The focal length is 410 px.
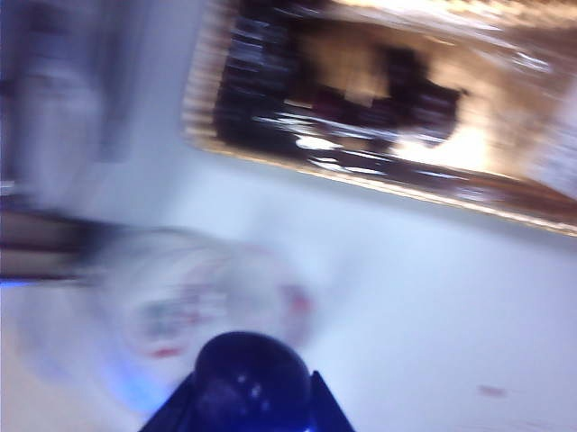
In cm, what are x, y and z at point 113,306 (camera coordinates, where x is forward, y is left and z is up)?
(29.6, 13.0, -6.6)

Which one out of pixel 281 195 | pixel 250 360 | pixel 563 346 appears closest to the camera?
pixel 250 360

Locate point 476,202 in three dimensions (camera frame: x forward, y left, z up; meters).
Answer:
(0.200, -0.089, 0.006)

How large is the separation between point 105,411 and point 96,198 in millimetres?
153

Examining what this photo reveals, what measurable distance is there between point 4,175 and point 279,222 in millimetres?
186

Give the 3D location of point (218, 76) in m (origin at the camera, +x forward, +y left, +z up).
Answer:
(0.257, 0.047, 0.087)

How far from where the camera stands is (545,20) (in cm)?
20.3

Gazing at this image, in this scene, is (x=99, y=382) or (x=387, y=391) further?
(x=99, y=382)

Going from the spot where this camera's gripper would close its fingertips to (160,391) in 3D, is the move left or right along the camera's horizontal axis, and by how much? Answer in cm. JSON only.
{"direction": "left", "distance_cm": 8.0}

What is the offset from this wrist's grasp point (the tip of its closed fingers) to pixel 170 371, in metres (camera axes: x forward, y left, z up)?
(0.179, 0.073, -0.068)

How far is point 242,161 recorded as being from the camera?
0.271 meters

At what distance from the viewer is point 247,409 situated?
0.083 meters

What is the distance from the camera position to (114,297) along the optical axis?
296mm

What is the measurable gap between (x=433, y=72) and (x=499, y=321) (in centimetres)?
13.3

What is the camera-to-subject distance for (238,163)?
0.271m

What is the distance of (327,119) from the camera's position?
232 millimetres

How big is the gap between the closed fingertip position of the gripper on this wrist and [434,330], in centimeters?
15.1

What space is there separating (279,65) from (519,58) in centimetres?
12.8

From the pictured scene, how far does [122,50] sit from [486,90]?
10.03 inches

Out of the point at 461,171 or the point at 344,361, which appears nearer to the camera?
the point at 461,171

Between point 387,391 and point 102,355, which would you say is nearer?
point 387,391

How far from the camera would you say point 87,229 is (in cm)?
28.6

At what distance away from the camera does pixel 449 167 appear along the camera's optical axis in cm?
20.7

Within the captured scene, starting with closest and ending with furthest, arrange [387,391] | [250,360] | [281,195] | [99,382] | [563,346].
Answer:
[250,360] < [563,346] < [387,391] < [281,195] < [99,382]

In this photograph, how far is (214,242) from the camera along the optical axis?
27.1 centimetres

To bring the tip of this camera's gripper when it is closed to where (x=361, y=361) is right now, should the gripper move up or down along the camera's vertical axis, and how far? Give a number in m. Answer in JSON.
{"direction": "down", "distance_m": 0.045}
